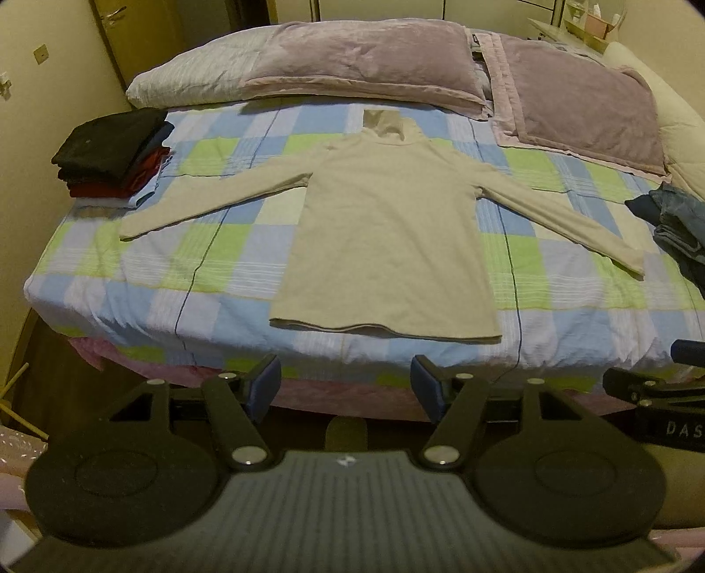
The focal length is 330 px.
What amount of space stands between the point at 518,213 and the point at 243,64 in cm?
98.5

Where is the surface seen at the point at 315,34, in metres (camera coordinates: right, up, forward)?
(-0.092, 0.808, 0.847)

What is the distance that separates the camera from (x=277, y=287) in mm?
550

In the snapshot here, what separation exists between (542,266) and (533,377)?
0.707 feet

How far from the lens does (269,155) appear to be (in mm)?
781

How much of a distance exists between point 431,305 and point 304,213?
311 mm

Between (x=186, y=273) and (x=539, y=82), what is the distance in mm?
1092

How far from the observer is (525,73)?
74.4 cm

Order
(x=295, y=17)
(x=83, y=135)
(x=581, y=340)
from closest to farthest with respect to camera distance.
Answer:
(x=581, y=340)
(x=83, y=135)
(x=295, y=17)

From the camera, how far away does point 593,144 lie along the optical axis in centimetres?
73.3

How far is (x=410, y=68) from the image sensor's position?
0.796 m

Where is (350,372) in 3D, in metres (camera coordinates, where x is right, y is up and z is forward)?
(0.011, -0.145, 0.511)

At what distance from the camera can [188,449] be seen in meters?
0.059

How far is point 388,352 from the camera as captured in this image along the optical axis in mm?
485

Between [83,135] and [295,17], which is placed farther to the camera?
[295,17]

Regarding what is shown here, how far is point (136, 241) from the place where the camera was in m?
0.629

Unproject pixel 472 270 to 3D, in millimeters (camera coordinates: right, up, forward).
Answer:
(228, 19, 550)

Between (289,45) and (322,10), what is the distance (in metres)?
1.488

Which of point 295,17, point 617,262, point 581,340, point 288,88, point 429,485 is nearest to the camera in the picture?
point 429,485

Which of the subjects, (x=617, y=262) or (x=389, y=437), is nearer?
(x=617, y=262)

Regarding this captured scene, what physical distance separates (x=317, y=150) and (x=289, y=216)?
9.37 inches

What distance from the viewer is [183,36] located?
6.193 feet

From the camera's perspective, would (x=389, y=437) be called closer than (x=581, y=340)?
No
